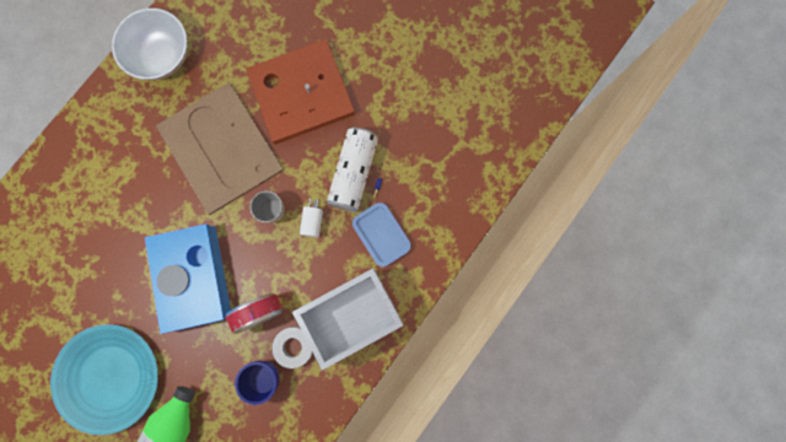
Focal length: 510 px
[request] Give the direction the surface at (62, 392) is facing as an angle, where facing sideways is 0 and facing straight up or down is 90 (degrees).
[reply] around 64 degrees
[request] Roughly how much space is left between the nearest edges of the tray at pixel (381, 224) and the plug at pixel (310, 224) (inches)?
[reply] around 2.1 in
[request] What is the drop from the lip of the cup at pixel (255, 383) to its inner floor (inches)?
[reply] around 1.7 in
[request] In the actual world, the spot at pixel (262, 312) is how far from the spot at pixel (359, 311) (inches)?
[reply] around 6.3 in
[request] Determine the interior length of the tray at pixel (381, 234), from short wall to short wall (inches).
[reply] around 3.3 in
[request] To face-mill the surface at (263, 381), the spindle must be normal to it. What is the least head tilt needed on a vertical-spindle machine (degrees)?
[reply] around 0 degrees
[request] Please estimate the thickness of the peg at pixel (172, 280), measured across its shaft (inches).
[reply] around 2.0 in
